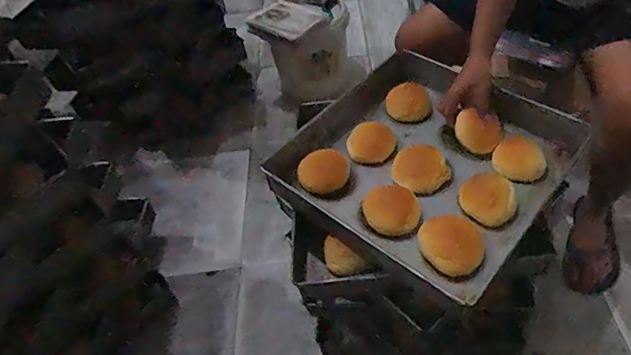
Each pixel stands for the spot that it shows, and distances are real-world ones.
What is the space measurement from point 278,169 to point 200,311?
49.1 cm

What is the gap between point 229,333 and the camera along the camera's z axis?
1.084m

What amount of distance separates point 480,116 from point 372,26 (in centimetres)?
104.4

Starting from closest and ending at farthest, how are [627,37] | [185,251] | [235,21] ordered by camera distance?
1. [627,37]
2. [185,251]
3. [235,21]

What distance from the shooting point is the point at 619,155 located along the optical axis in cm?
90.6

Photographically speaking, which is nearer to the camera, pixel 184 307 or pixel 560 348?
pixel 560 348

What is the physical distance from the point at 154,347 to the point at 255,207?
398 mm

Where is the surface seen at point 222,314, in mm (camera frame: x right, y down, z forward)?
(-210, 314, 1115)

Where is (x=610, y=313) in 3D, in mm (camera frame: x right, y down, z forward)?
(625, 288, 931)

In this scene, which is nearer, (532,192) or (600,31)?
(532,192)

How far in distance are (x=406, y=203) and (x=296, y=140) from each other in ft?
0.739

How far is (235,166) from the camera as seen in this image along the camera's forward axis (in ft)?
4.576

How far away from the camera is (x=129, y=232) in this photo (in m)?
1.098

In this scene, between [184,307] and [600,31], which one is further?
[184,307]

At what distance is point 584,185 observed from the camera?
3.151 ft

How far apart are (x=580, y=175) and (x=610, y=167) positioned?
0.204 feet

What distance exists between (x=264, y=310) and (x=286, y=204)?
1.232 ft

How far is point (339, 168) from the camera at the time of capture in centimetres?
82.5

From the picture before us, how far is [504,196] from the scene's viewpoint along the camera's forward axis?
2.288 feet

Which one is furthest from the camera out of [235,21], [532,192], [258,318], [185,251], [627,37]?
[235,21]

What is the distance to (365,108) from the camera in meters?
0.906

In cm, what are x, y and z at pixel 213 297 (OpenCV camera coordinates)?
(-23.6, 28.1, 113.3)

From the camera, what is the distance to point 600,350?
89.3 cm
